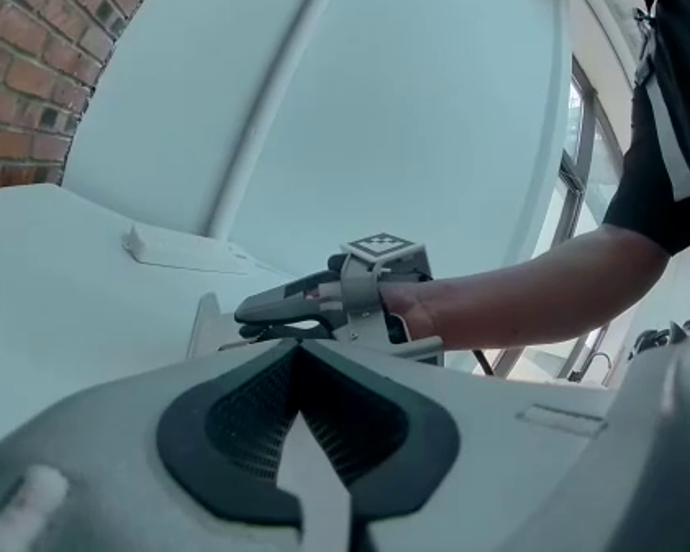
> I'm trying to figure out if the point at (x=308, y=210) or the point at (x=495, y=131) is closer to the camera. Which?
the point at (x=308, y=210)
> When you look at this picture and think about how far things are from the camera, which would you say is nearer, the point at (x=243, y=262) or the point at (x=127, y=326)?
the point at (x=127, y=326)
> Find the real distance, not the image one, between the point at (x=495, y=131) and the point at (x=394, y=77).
379mm
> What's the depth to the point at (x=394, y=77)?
481mm
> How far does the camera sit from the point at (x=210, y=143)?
397mm
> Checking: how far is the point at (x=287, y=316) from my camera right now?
222mm
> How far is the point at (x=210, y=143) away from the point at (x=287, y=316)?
406mm
